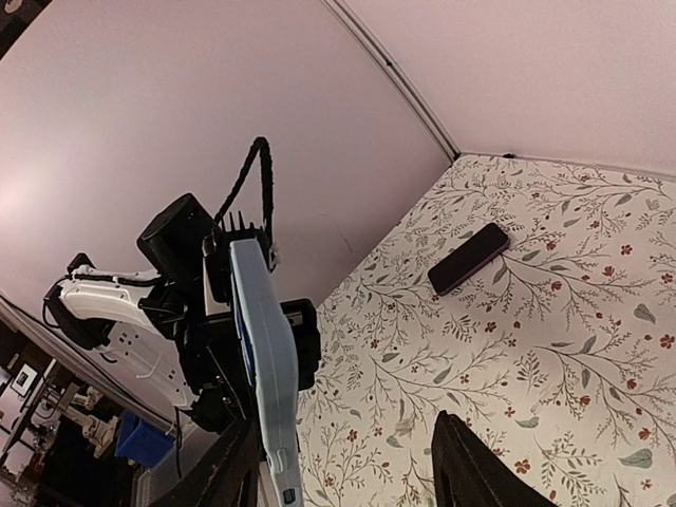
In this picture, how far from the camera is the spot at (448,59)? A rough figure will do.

About 60 centimetres

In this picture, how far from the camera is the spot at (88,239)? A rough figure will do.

About 63 centimetres

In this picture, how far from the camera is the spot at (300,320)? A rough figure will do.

About 25 centimetres

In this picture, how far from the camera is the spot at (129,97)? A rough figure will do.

About 59 centimetres

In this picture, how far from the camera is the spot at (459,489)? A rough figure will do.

About 7 centimetres

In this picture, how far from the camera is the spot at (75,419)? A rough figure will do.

About 105 centimetres

